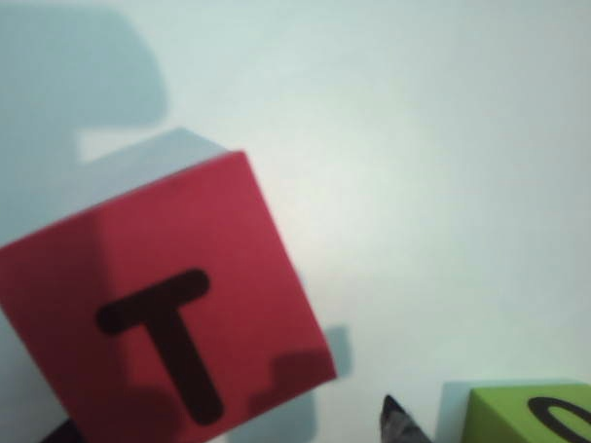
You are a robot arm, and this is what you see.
**Would the lime green block @ (518, 425) remain out ahead of the end effector after it moves 0.5 inches forward? Reply YES or NO.**
YES

**how far the red block @ (153, 379) from gripper fingers**
0.9 inches

**How far must I translate sideways so my jaws align with the lime green block @ (518, 425)?**
right 3.2 inches

